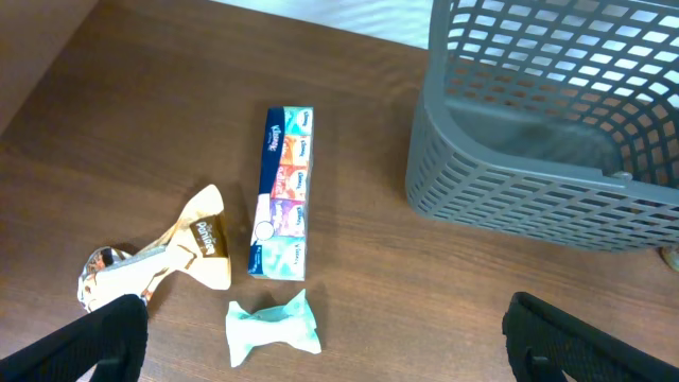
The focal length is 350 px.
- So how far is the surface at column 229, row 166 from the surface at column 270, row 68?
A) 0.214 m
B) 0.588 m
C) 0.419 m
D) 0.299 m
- A
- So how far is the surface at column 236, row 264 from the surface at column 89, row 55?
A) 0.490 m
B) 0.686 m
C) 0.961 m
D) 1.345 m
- A
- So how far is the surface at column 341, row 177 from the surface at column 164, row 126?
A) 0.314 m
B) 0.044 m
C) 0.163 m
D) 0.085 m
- A
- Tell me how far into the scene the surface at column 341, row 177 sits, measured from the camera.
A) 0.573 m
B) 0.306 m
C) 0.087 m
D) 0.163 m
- A
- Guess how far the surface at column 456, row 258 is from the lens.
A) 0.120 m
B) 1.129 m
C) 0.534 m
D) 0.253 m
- C
